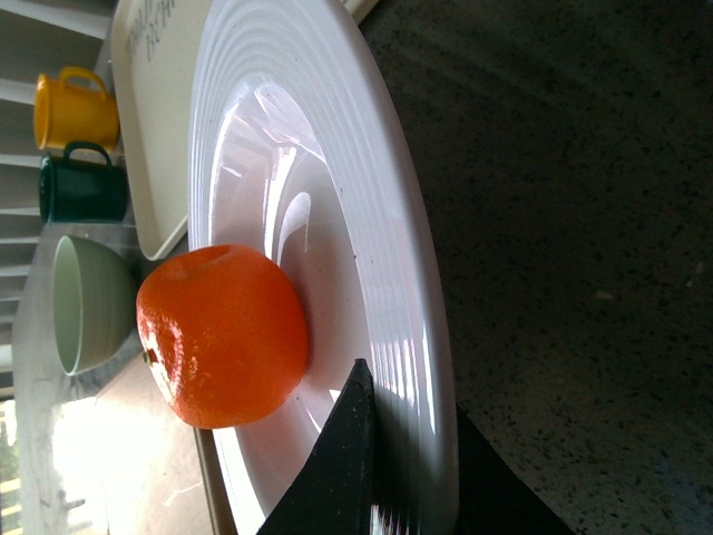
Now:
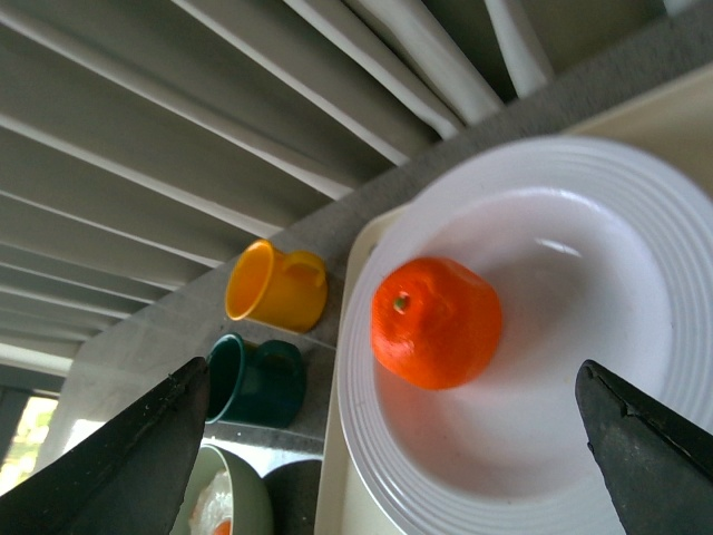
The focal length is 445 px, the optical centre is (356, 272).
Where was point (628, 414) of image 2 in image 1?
on the gripper
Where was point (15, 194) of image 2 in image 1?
out of view
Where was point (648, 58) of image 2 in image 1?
out of view
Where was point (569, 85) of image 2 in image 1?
out of view
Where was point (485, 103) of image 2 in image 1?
out of view
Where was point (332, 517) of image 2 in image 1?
[151, 234]
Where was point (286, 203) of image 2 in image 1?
[69, 64]
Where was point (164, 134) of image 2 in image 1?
out of view
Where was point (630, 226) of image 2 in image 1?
out of view
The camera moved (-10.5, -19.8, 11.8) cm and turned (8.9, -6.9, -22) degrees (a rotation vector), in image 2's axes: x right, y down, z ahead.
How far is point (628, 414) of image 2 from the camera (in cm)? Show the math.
Match in image 1: it moves with the camera, so can't triangulate
Estimated depth ≈ 8.2 cm
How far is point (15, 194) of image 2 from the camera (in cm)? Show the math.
Match in image 1: out of view, so can't triangulate
Estimated depth ≈ 48.5 cm
